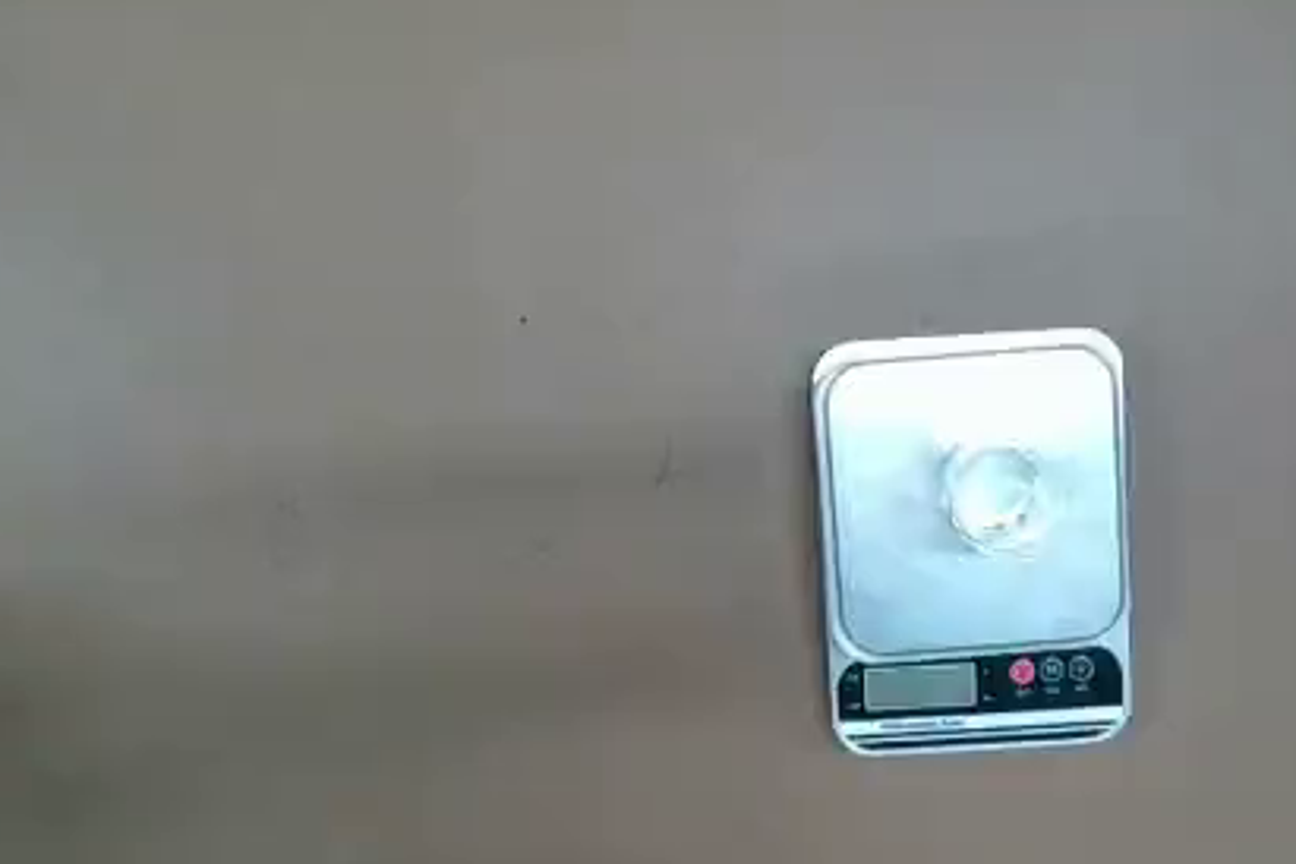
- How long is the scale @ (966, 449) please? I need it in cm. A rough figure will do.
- 20cm.
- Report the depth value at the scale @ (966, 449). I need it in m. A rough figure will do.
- 0.57m.
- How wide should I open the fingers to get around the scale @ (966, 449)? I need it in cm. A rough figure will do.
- 14cm.
